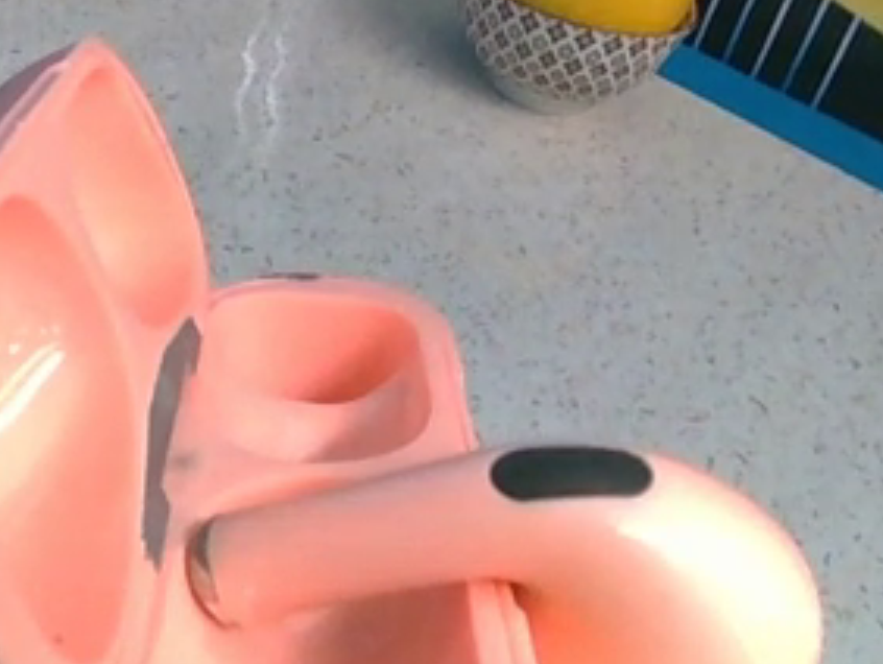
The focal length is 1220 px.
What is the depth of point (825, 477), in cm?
41.2
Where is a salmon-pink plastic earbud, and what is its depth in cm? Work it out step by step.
Position in the image: (621, 590)
Edge pixels: (292, 499), (823, 649)
Size in the image = √((823 − 292)² + (649 − 499)²) = 552 px
Real size ≈ 2.8 cm
Depth = focal length × real size ÷ size in the image = 1220 × 2.8 ÷ 552 = 6.2 cm
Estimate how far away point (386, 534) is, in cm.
6.3
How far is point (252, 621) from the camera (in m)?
0.064
